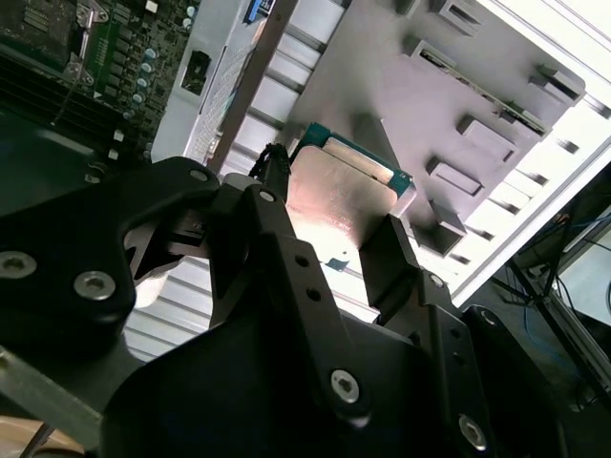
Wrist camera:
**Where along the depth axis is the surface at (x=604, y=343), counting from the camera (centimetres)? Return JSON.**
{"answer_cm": 166.8}

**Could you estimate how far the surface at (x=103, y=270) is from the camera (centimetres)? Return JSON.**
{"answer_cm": 6.9}

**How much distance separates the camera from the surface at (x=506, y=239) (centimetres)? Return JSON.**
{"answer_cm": 42.9}

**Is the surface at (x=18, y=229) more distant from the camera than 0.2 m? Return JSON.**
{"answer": false}

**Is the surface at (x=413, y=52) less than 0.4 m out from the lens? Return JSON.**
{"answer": true}

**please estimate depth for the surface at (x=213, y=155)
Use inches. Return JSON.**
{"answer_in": 13.9}

